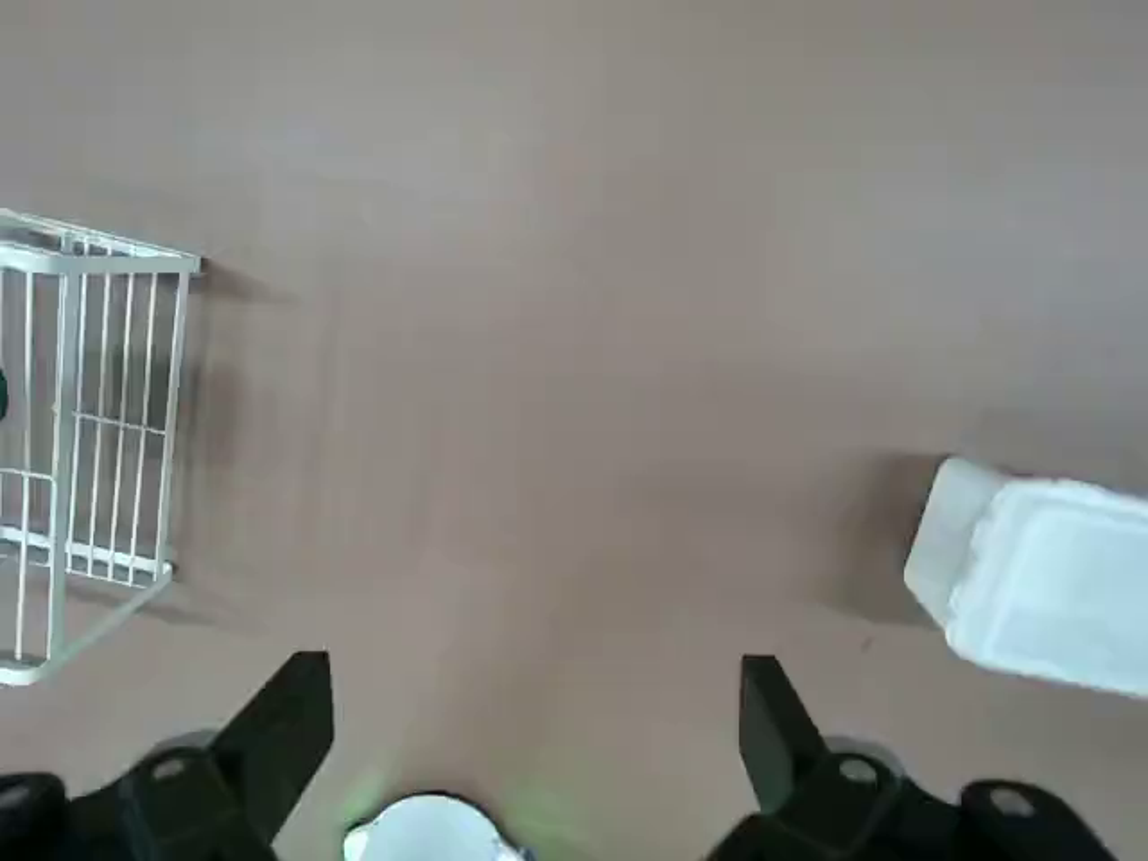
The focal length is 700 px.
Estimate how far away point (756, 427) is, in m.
0.62
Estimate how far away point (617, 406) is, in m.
0.62
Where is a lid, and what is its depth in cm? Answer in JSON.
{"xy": [1050, 600], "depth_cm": 51.0}
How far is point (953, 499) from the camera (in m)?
0.58
